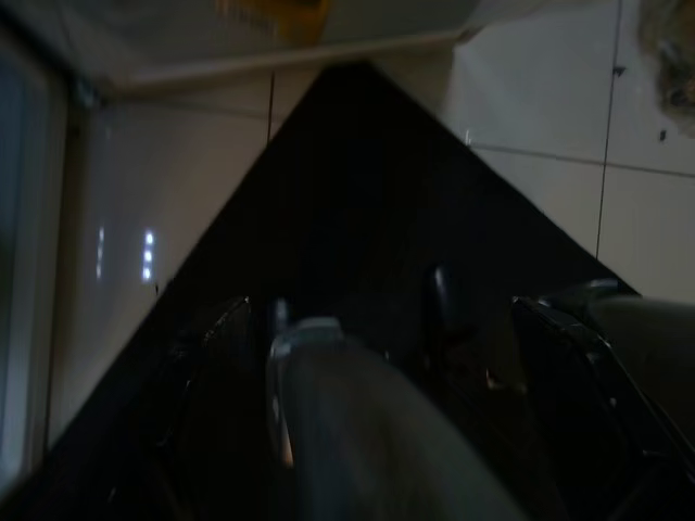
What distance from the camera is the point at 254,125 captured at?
63.4 centimetres

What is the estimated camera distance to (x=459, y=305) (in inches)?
27.07

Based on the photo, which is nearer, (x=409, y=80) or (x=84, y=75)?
(x=84, y=75)

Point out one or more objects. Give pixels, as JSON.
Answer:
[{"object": "black mat", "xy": [357, 195]}]

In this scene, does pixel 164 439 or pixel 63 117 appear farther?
pixel 63 117

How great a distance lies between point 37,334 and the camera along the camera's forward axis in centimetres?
53.6

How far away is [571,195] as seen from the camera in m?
0.746

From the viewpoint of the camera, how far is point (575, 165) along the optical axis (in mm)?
746

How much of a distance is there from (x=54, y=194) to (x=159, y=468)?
1.933ft

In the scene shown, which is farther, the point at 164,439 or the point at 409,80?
the point at 409,80

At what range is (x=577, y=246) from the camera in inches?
29.58

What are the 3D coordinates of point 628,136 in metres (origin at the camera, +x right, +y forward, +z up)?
(0.494, 0.769, 0.222)

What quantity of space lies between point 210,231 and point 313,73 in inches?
11.01

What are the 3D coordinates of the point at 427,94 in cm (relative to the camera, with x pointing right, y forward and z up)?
(12.3, 68.5, 26.2)

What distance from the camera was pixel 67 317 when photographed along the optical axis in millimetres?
568

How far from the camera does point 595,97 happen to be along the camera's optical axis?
0.751 m

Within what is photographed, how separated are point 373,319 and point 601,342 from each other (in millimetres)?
574

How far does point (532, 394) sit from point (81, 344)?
62.4 cm
